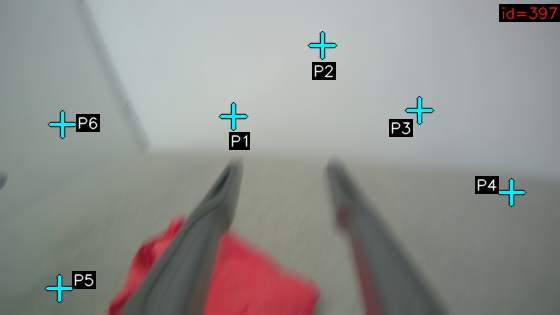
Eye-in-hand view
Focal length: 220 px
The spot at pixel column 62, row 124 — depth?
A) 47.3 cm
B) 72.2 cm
B)
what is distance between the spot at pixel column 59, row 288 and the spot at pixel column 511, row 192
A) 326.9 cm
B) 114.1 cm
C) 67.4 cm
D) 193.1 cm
C)
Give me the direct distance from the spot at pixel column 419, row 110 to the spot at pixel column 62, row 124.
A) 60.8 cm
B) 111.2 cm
B)
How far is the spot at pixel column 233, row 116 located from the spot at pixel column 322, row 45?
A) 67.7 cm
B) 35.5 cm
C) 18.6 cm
B)
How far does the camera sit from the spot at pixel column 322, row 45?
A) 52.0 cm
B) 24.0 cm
A)
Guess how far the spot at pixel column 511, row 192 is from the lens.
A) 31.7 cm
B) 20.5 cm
A)
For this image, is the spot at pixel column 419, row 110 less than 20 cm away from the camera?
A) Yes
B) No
B)
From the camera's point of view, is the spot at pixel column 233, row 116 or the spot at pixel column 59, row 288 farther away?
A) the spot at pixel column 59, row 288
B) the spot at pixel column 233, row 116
B)
